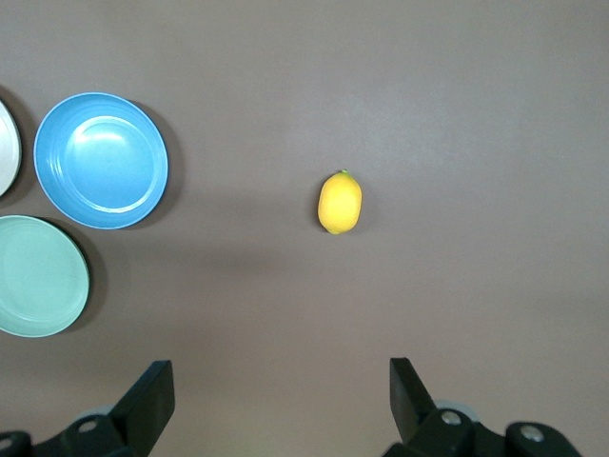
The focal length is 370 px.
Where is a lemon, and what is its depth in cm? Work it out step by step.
Pixel: (339, 207)
Opposite edges: (335, 234), (345, 170)
Apparent size = √((345 − 335)² + (234 − 170)²) = 65 px
Real size ≈ 9.4 cm
Distance = focal length × real size / apparent size = 370 × 9.4 / 65 = 53.5 cm
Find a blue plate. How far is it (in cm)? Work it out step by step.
Pixel: (100, 152)
Opposite edges: (101, 93), (101, 228)
Apparent size = 228 − 93 = 135 px
Real size ≈ 19.8 cm
Distance = focal length × real size / apparent size = 370 × 19.8 / 135 = 54.3 cm
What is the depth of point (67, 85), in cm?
54.7
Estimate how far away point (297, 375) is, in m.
0.618
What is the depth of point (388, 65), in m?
0.530
